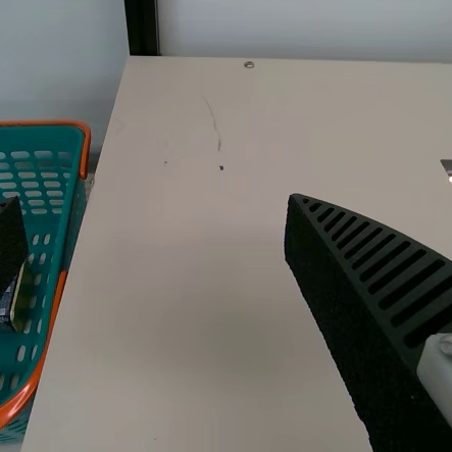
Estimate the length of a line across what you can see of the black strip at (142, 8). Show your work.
Physical size ≈ 3.9 cm
Endpoints: (126, 10), (155, 8)
Size in the image = sqrt((155 - 126)^2 + (10 - 8)^2) = 29 px
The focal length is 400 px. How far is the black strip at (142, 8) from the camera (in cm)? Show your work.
Depth = focal length * physical size / size in the image = 400 * 3.9 / 29 = 53.8 cm
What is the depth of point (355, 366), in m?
0.086
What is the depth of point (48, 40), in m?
0.598
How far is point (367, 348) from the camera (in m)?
0.080
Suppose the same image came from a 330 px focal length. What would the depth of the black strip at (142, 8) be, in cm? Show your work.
Depth = focal length * physical size / size in the image = 330 * 3.9 / 29 = 44.4 cm
